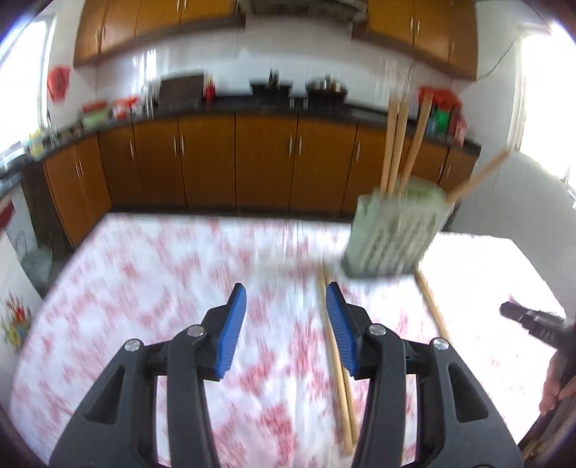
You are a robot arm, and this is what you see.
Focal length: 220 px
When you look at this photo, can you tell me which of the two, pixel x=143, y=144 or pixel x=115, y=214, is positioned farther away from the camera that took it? Pixel x=115, y=214 is the farther one.
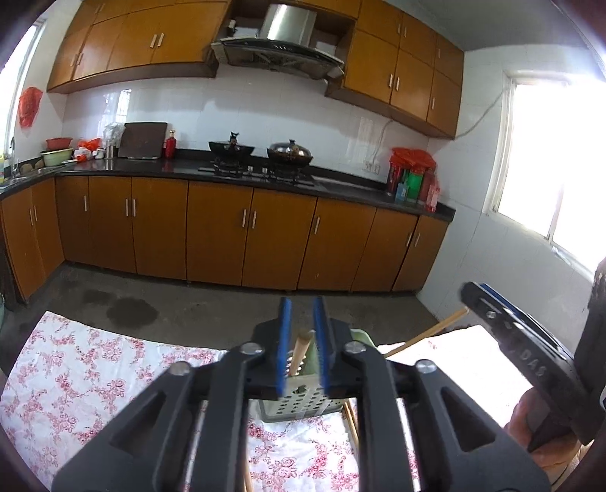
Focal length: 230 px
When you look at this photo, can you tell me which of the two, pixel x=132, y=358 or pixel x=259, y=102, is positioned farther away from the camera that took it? Pixel x=259, y=102 is the farther one.
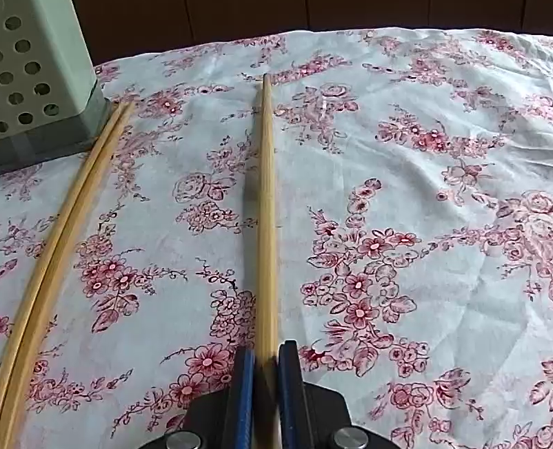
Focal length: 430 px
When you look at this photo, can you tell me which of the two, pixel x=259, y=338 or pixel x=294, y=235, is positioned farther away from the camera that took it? Pixel x=294, y=235 is the farther one.
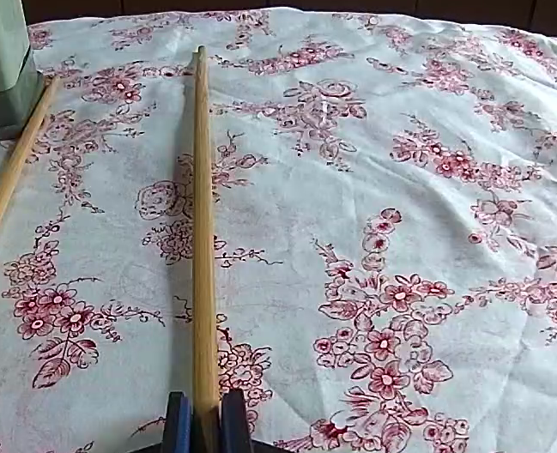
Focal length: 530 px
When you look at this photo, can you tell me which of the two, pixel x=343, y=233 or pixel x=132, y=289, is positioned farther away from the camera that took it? Pixel x=343, y=233 is the farther one.
